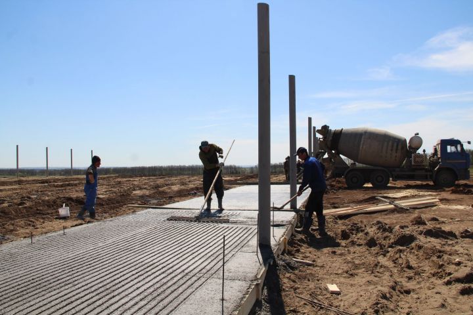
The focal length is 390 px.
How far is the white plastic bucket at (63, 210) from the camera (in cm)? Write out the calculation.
Opposite edges: (63, 203), (63, 217)
Actual span ≈ 35.8 cm
Apparent span = 217 − 203 = 14 px
Depth = focal length × actual span ÷ apparent span = 390 × 35.8 ÷ 14 = 997.3 cm
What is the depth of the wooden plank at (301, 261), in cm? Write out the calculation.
Opposite edges: (292, 259), (314, 264)
Actual span ≈ 30.4 cm
Apparent span = √((314 − 292)² + (264 − 259)²) = 23 px
Depth = focal length × actual span ÷ apparent span = 390 × 30.4 ÷ 23 = 515.5 cm
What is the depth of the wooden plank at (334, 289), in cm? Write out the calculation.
Opposite edges: (326, 284), (340, 293)
Actual span ≈ 18.4 cm
Apparent span = √((340 − 326)² + (293 − 284)²) = 17 px
Depth = focal length × actual span ÷ apparent span = 390 × 18.4 ÷ 17 = 422.1 cm
